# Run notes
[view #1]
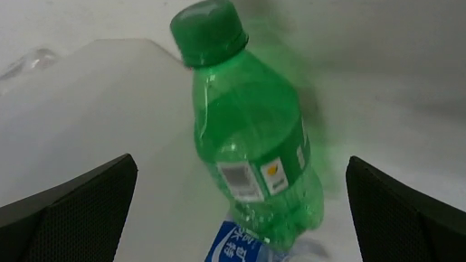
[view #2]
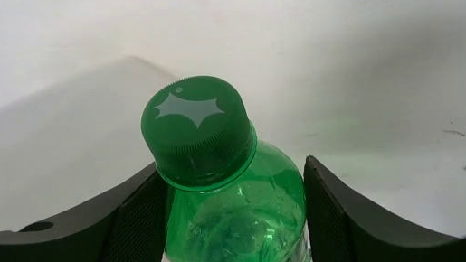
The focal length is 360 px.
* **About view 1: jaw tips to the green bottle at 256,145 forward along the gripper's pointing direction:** 18 millimetres
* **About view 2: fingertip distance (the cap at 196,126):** 45 millimetres
